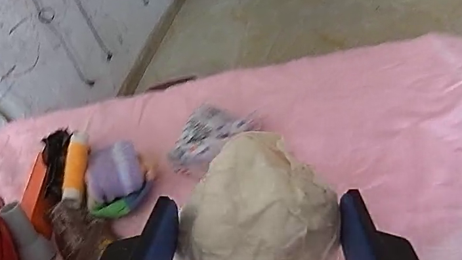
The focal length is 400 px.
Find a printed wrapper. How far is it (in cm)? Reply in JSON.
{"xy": [212, 130], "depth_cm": 27.1}
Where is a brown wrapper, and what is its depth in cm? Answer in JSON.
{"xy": [77, 232], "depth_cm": 26.3}
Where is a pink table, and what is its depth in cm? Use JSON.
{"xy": [386, 130], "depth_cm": 23.5}
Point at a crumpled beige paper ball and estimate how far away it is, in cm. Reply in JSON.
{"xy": [261, 222], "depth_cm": 11.0}
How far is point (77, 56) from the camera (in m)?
1.712
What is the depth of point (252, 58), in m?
1.905
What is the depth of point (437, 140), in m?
0.214
